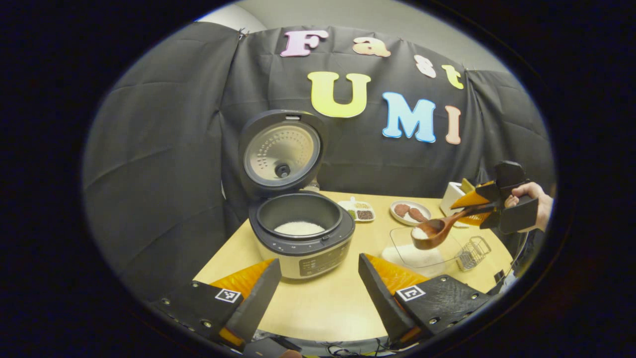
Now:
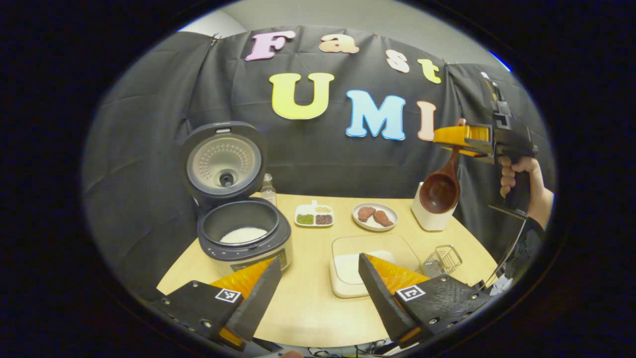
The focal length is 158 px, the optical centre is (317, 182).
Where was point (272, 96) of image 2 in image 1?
[311, 93]
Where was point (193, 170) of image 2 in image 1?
[250, 158]
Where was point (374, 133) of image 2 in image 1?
[409, 135]
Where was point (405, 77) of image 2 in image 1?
[433, 82]
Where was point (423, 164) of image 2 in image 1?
[449, 166]
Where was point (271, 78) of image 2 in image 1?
[309, 76]
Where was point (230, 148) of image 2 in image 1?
[291, 138]
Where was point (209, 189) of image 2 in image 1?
[262, 180]
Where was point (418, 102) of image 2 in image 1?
[446, 107]
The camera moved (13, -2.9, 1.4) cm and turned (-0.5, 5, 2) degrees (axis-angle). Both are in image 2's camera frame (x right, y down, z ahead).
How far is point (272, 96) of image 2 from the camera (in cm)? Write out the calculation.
In image 1: (311, 93)
Lens distortion: too large to triangulate
Estimated depth ≈ 72.4 cm
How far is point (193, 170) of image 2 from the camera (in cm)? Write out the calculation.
In image 1: (250, 158)
Lens distortion: too large to triangulate
Estimated depth ≈ 32.8 cm
